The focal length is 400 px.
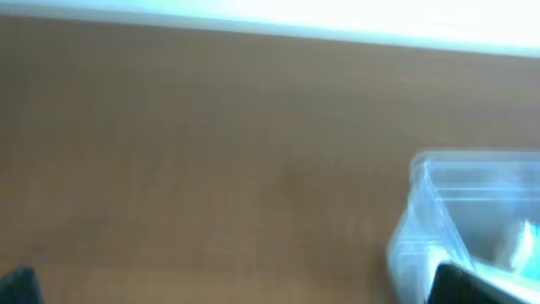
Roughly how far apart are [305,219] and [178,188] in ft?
0.383

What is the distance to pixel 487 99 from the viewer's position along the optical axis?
0.536 meters

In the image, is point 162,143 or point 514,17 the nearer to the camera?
point 162,143

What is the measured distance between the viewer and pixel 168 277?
0.970 feet

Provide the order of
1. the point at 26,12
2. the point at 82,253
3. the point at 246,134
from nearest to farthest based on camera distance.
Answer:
the point at 82,253
the point at 246,134
the point at 26,12

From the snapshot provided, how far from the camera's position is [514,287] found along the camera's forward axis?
0.288 metres

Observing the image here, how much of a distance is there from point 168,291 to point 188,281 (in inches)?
0.63

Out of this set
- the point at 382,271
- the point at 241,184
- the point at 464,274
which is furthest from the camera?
the point at 241,184

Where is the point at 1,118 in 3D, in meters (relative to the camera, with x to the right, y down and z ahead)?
(-0.280, -0.035, 0.397)

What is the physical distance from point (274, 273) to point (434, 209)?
12.7cm

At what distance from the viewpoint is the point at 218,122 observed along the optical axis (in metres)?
0.434

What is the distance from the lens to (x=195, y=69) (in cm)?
50.4

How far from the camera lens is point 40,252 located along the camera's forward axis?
0.294 metres

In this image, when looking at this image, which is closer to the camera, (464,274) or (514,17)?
(464,274)

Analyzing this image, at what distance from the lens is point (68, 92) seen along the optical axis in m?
0.441

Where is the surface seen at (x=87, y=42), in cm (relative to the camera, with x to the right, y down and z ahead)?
(-24.9, -14.9, 52.4)

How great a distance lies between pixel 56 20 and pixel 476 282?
630 mm

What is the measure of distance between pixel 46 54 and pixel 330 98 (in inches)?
14.34

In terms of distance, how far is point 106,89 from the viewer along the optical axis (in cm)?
45.4

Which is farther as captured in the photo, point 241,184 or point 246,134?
point 246,134

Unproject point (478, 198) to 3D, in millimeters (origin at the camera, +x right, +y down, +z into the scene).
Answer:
(157, 35, 314)

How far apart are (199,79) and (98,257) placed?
25.9cm

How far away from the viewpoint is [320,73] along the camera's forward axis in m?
0.535
